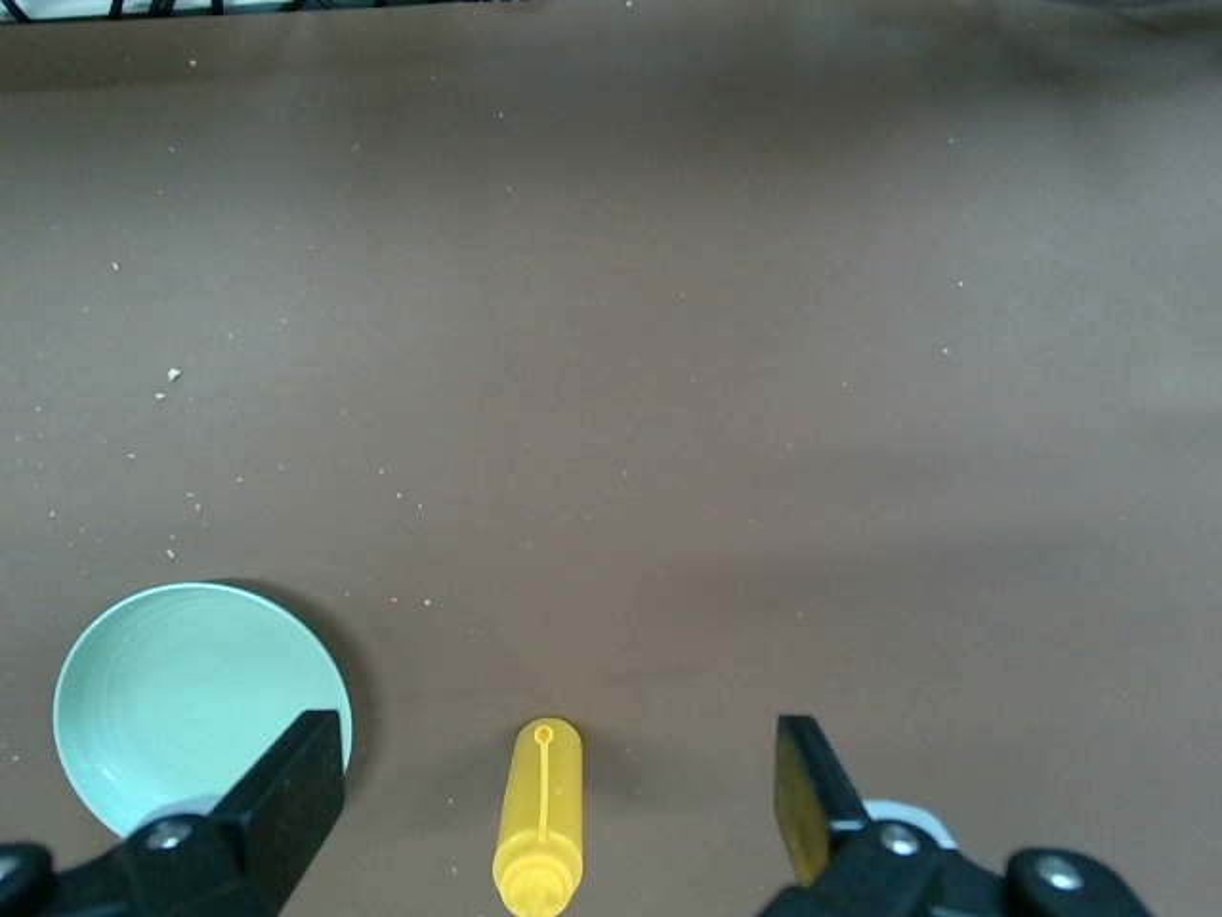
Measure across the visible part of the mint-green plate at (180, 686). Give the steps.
Physical span ≈ 19.0 cm
Edge pixels: (56, 739), (324, 651)
Span in the image = √((324 − 56)² + (739 − 651)²) = 282 px
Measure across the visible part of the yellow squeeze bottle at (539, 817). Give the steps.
Physical span ≈ 4.4 cm
Edge pixels: (503, 817), (581, 817)
Span in the image = 581 − 503 = 78 px
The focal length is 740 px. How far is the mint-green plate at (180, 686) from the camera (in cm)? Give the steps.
Distance = focal length × physical span ÷ span in the image = 740 × 19.0 ÷ 282 = 49.9 cm
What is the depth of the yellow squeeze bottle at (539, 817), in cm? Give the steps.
Distance = focal length × physical span ÷ span in the image = 740 × 4.4 ÷ 78 = 41.7 cm
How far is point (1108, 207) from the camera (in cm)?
49.3
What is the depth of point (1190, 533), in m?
0.519
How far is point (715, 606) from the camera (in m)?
0.516
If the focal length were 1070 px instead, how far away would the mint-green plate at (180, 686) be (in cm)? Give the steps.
Distance = focal length × physical span ÷ span in the image = 1070 × 19.0 ÷ 282 = 72.1 cm
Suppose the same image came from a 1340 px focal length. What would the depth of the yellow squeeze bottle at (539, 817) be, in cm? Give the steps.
Distance = focal length × physical span ÷ span in the image = 1340 × 4.4 ÷ 78 = 75.6 cm
